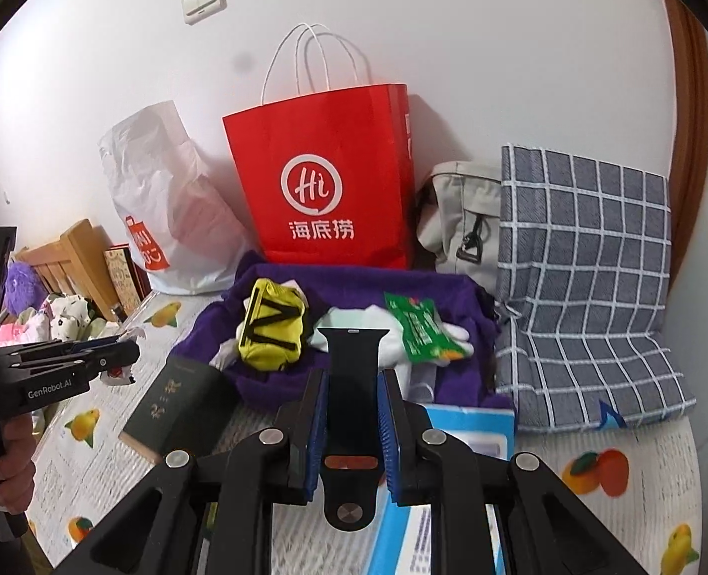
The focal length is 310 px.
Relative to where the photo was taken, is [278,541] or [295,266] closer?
[278,541]

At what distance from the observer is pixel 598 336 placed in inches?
11.51

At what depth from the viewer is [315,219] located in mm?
411

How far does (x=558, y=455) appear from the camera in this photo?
0.687 feet

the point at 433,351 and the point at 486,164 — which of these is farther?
the point at 486,164

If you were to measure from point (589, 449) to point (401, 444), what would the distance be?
274mm

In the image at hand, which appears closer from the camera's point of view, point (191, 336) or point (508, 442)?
point (508, 442)

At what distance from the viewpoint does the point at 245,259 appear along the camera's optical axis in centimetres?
48.1

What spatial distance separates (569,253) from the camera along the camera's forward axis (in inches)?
10.77

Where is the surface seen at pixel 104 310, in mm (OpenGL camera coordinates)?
(-863, -70, -809)

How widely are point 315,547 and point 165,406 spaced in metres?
0.191

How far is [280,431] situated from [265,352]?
0.255 metres

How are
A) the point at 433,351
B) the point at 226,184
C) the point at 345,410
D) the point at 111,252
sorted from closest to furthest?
1. the point at 345,410
2. the point at 433,351
3. the point at 226,184
4. the point at 111,252

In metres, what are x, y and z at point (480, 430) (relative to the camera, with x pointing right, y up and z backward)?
(0.094, -0.105, -0.198)

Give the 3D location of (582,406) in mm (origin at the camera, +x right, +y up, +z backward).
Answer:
(221, -112, -221)

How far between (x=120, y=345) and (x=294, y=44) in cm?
46.2

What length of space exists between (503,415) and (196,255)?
0.445 metres

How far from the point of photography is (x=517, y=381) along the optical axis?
255 millimetres

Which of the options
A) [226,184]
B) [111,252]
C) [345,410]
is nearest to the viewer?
[345,410]

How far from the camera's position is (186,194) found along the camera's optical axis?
1.282 ft

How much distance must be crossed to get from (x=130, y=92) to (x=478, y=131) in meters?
0.708

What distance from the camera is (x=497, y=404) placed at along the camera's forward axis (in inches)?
9.40

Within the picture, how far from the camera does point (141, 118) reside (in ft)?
0.957
